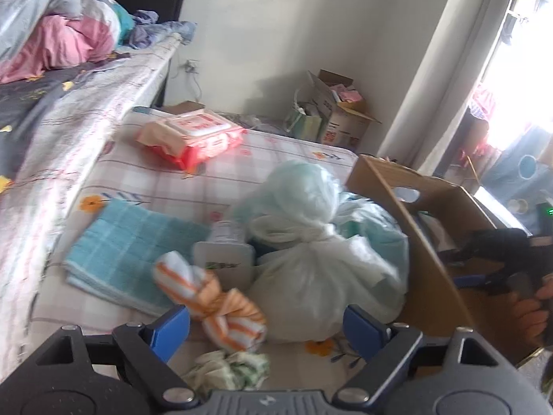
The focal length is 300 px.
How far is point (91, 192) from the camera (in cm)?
36.3
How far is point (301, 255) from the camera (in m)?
0.301
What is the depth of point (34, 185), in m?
0.251
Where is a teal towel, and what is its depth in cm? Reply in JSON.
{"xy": [112, 258], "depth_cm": 29.5}
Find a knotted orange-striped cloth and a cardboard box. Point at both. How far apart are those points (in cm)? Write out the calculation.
Knotted orange-striped cloth: at (233, 323), depth ≈ 26.6 cm
Cardboard box: at (436, 306), depth ≈ 27.6 cm
Gap across the image ≈ 21.2 cm
Depth gap = 27.6 − 26.6 = 1.0 cm
Total distance = √(gap across the image² + depth gap²) = √(21.2² + 1.0²) = 21.2 cm
